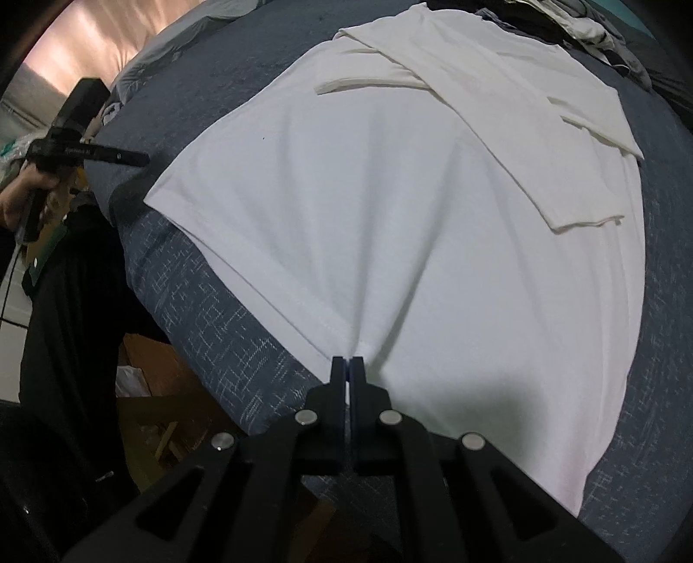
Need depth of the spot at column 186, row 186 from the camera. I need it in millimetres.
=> around 228 mm
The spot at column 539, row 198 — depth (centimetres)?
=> around 15 cm
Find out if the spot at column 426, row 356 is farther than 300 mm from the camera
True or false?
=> false
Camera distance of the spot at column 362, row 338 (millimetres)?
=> around 148 mm
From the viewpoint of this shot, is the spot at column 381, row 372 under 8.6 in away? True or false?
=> true
